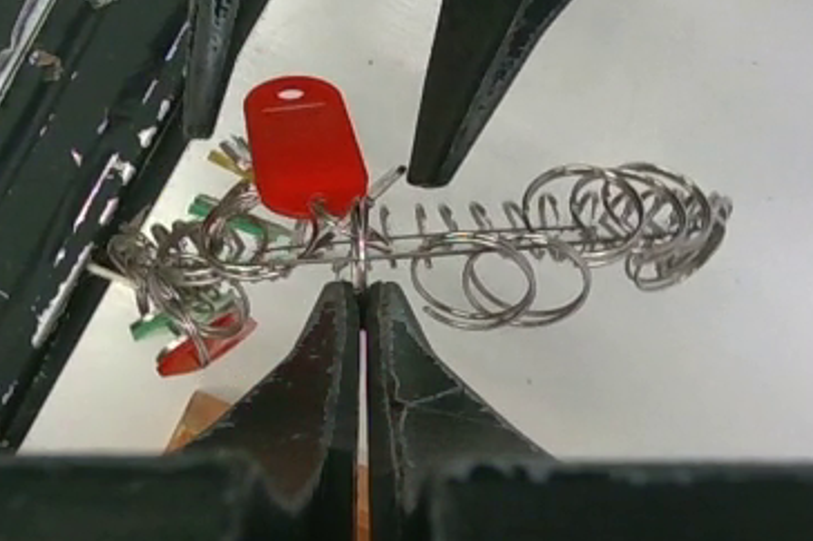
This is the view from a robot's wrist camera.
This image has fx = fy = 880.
| object width the red key tag seen at (x=304, y=150) (metres) | 0.02 |
